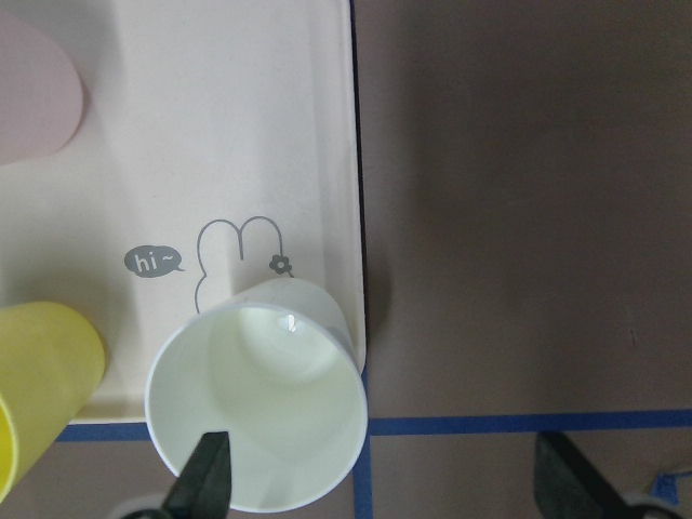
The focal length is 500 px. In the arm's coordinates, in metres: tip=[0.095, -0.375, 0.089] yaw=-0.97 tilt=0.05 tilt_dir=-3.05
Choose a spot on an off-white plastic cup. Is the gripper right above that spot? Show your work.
Off-white plastic cup: at (261, 368)
Going straight down, the gripper lands at: (379, 345)
Gap right in the picture ≈ -0.060 m
Gap up in the picture ≈ -0.012 m
Picture right, in the arm's axes = (cos(yaw), sin(yaw)) = (cos(-0.97), sin(-0.97)) = (0.565, -0.825)
Picture up, in the arm's axes = (-sin(yaw), cos(yaw)) = (0.825, 0.565)
Move = gap right × picture right + gap up × picture up = -0.060 × (0.565, -0.825) + (-0.012) × (0.825, 0.565) = (-0.044, 0.043) m
Goal = tip + move = (0.095, -0.375) + (-0.044, 0.043) = (0.051, -0.332) m
Length of the move = √((-0.044)² + 0.043²) = 0.062 m
Lined up (within 0.02 m)? 0.062 ≥ 0.02, so no
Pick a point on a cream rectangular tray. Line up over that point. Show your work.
Cream rectangular tray: at (205, 177)
Going straight down, the gripper lands at: (379, 345)
Gap right in the picture ≈ -0.081 m
Gap up in the picture ≈ 0.085 m
Picture right, in the arm's axes = (cos(yaw), sin(yaw)) = (cos(-0.97), sin(-0.97)) = (0.565, -0.825)
Picture up, in the arm's axes = (-sin(yaw), cos(yaw)) = (0.825, 0.565)
Move = gap right × picture right + gap up × picture up = -0.081 × (0.565, -0.825) + 0.085 × (0.825, 0.565) = (0.024, 0.115) m
Goal = tip + move = (0.095, -0.375) + (0.024, 0.115) = (0.119, -0.260) m
Length of the move = √(0.024² + 0.115²) = 0.117 m
Already lined up (within 0.02 m)? 0.117 ≥ 0.02, so no
